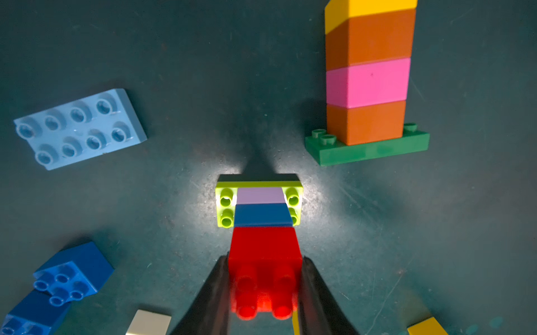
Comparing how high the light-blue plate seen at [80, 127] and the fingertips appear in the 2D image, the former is higher.
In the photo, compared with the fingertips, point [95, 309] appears lower.
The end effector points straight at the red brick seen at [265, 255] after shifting 0.0 cm to the left and 2.3 cm up.
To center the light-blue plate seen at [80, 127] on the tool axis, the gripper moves 11.1 cm to the left and 5.5 cm up.
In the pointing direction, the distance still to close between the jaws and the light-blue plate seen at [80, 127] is 4.7 cm.
